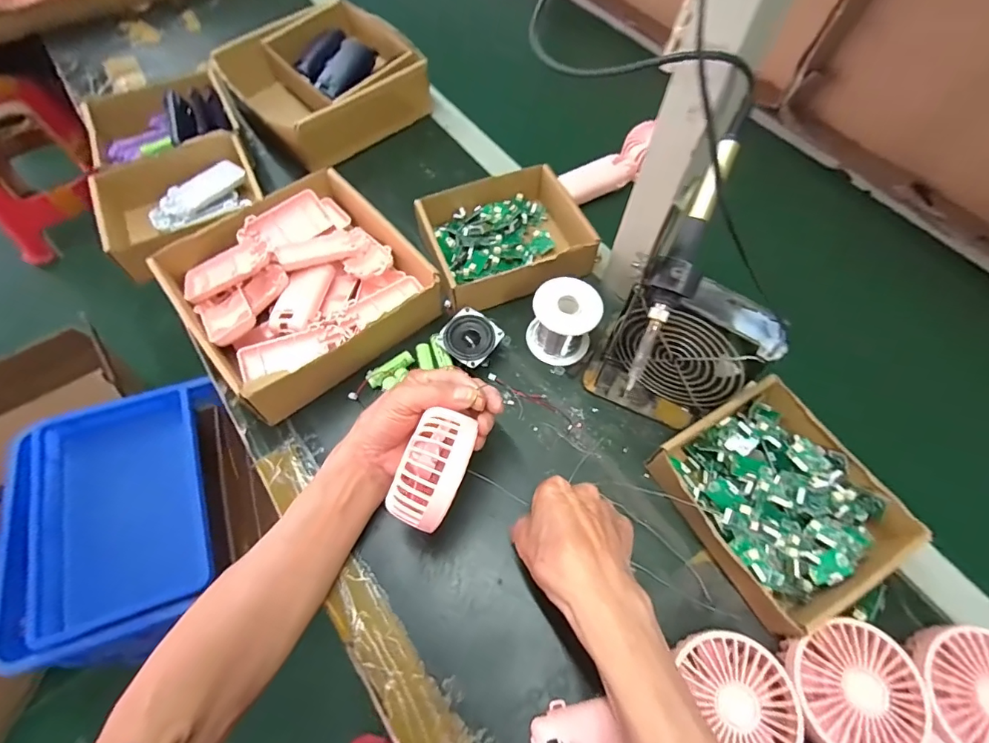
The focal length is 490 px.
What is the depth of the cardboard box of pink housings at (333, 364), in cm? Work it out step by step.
Opposite edges: (201, 350), (393, 225)
Physical size ≈ 23.6 cm
Size in the image = √((393 - 201)² + (350 - 225)²) = 229 px
Depth = focal length · physical size / size in the image = 490 · 23.6 / 229 = 50.5 cm
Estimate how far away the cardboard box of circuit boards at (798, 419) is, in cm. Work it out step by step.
Opposite edges: (711, 411), (856, 603)
Physical size ≈ 20.4 cm
Size in the image = √((856 - 711)² + (603 - 411)²) = 241 px
Depth = focal length · physical size / size in the image = 490 · 20.4 / 241 = 41.5 cm
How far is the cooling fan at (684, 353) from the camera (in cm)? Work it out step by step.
Opposite edges: (636, 284), (780, 359)
Physical size ≈ 14.6 cm
Size in the image = √((780 - 636)² + (359 - 284)²) = 162 px
Depth = focal length · physical size / size in the image = 490 · 14.6 / 162 = 44.2 cm
